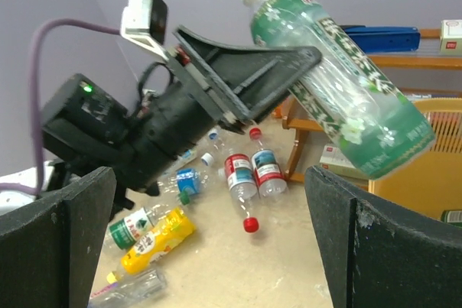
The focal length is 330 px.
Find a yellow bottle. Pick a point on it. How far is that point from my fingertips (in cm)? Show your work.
Where the fingertips would meet: at (209, 171), depth ≈ 15.0 cm
Yellow bottle: at (174, 227), depth ≈ 70.7 cm
Forward = object depth − fingertip depth = 70.7 − 15.0 = 55.7 cm
Right of the fingertips ≈ -8.1 cm
Down from the fingertips ≈ 18.0 cm
Total distance = √(forward² + right² + down²) = √(55.7² + (-8.1)² + 18.0²) = 59.1 cm
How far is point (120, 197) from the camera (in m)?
0.32
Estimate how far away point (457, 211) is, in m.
0.52
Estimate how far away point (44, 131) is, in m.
0.27
